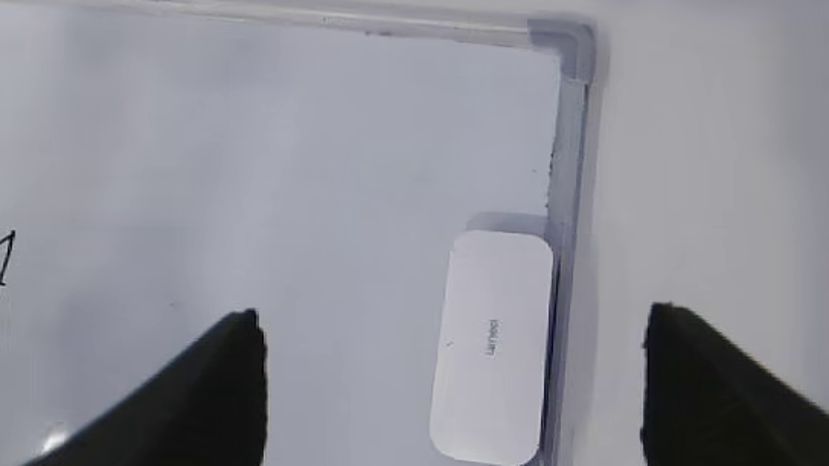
Measured only along the gripper's pointing direction, how far away from the fingertips is the eraser @ 492,346 in mm? Roughly is fine. Just the number.
249
Left or right: where is the eraser @ 492,346 relative to the jaws?
right
